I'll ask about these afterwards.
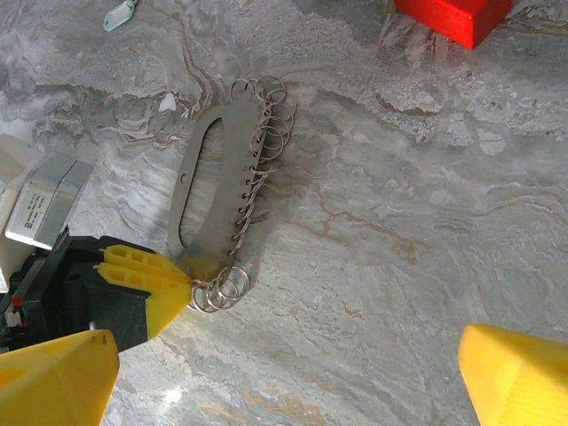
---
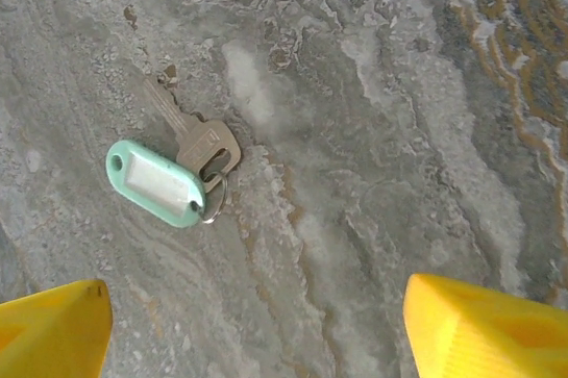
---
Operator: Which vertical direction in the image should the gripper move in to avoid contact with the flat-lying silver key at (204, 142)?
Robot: Down
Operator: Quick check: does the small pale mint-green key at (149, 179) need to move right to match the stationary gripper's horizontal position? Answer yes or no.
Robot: Yes
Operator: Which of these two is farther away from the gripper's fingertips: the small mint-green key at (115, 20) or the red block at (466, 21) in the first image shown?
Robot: The small mint-green key
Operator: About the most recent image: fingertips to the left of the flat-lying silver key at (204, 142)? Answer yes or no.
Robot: No
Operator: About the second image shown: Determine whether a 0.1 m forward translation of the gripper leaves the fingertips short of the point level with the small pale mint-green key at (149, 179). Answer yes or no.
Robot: No
